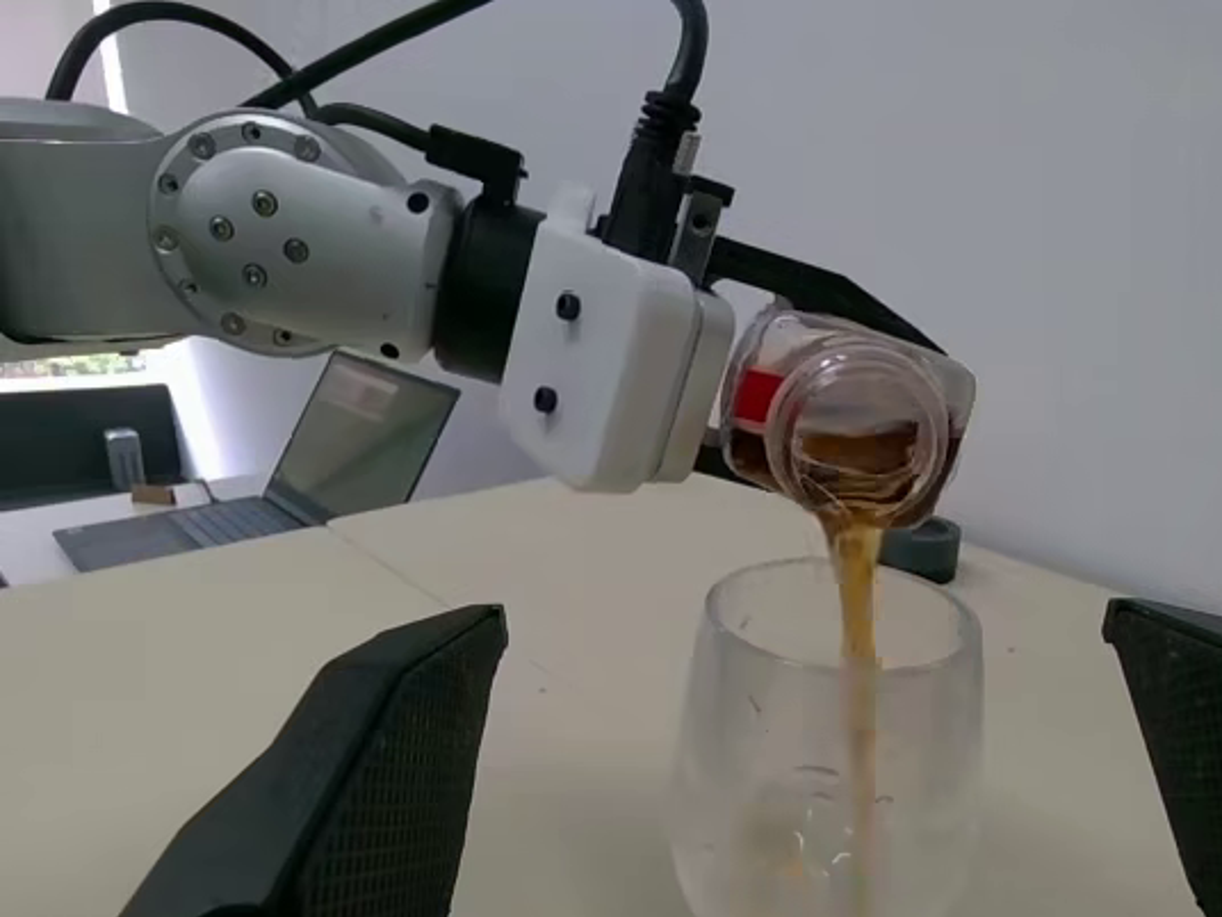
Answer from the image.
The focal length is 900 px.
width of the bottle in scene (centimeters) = 4.9
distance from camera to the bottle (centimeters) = 17.3
